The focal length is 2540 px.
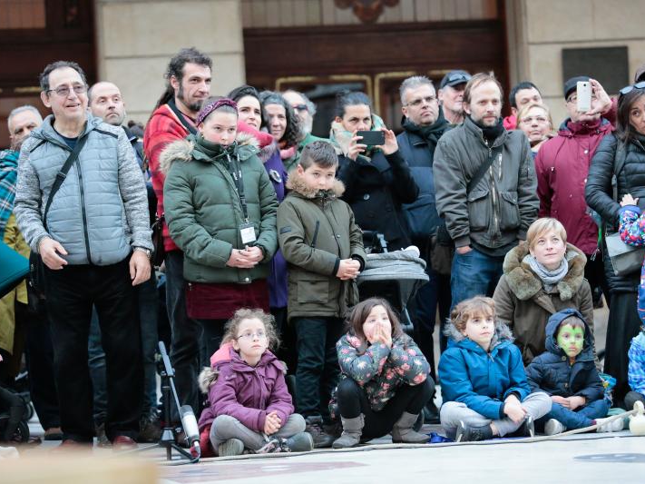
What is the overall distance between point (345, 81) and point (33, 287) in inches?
438

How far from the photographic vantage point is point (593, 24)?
992 inches

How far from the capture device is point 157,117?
16.1m

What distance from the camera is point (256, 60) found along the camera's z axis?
84.9 ft

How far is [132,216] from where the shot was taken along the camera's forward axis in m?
15.1

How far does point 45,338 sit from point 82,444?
2.68m

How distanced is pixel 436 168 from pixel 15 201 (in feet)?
10.2

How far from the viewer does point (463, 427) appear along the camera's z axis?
14.8 meters

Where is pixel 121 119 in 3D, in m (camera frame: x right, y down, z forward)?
(-1.39, -0.85, 17.62)

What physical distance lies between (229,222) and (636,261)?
9.36 ft

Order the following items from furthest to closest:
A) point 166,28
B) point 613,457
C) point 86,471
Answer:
point 166,28 > point 613,457 > point 86,471

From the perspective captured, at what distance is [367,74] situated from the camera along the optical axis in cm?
2611

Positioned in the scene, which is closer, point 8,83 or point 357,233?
point 357,233

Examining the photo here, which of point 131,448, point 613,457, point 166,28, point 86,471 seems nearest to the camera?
point 86,471

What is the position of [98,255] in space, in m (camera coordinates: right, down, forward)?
(-1.29, 0.08, 14.69)

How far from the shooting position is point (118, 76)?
2432 cm

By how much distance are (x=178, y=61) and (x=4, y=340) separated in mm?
2378

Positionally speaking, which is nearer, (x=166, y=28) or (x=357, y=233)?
(x=357, y=233)

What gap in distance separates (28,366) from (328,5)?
372 inches

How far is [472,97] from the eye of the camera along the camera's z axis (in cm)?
1710

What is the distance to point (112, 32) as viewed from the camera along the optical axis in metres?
24.4

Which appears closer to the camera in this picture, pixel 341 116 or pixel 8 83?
pixel 341 116

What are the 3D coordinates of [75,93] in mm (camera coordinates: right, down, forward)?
(-1461, -881, 15070)
